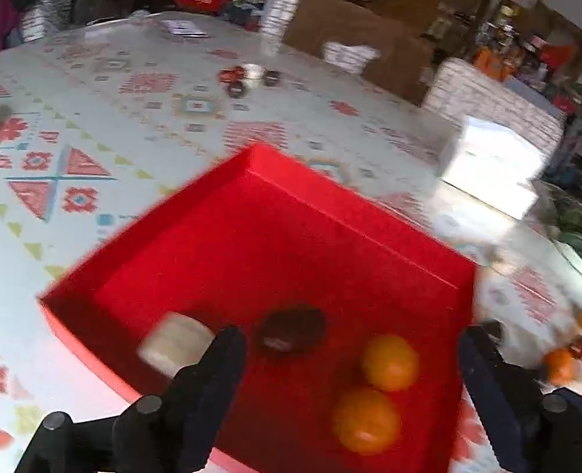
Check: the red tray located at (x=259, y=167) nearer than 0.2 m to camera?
no

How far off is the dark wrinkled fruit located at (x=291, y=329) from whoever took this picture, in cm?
approx. 19.4 cm

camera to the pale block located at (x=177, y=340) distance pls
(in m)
approx. 0.165 m

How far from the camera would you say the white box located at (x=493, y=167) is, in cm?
approx. 41.2 cm

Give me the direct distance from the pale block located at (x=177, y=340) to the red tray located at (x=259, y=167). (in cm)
approx. 19.5 cm

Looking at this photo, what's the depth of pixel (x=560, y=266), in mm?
approx. 394 mm

